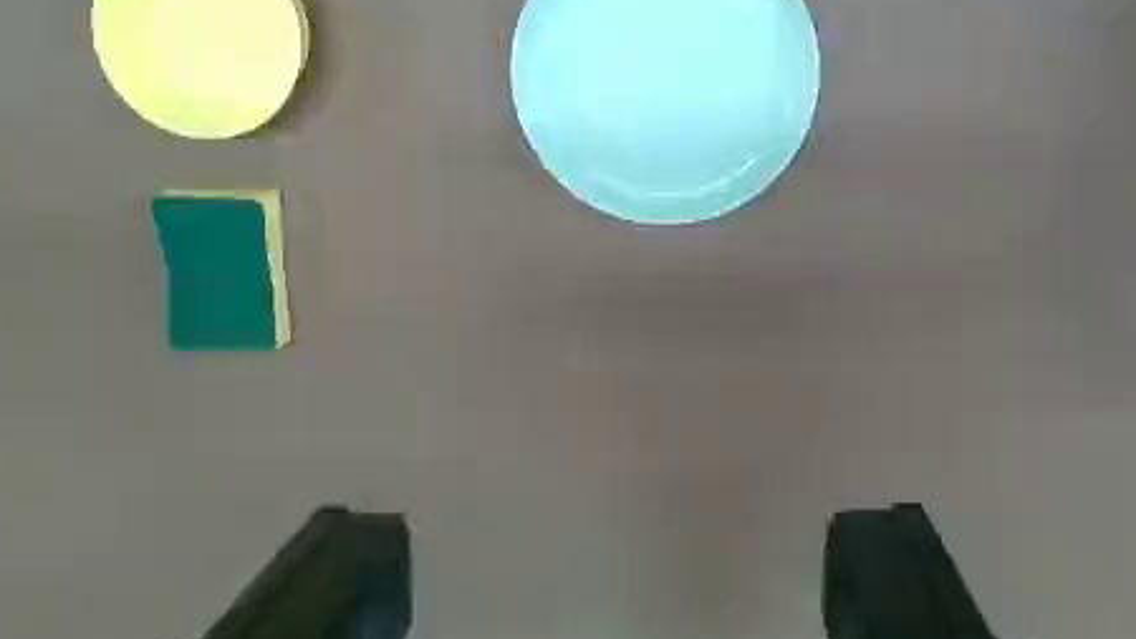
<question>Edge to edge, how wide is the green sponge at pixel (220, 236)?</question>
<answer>Approximately 7.5 centimetres.</answer>
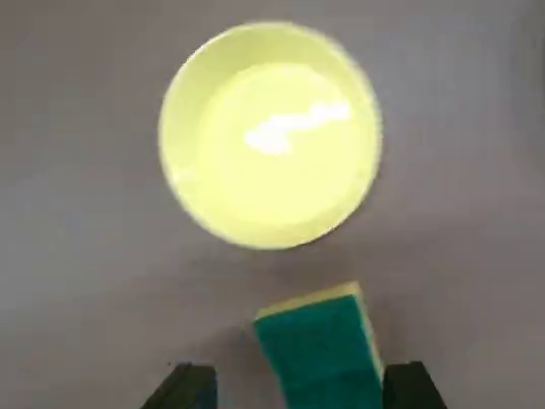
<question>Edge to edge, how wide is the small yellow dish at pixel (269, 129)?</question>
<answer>Approximately 12.1 centimetres.</answer>
